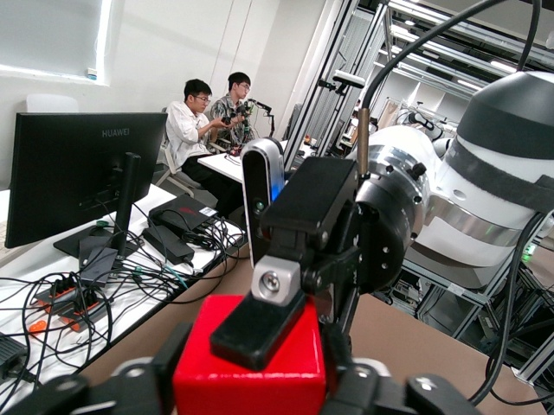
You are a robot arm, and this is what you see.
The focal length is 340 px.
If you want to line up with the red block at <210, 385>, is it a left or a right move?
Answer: left
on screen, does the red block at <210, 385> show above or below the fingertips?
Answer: below
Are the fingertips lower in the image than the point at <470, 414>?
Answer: no
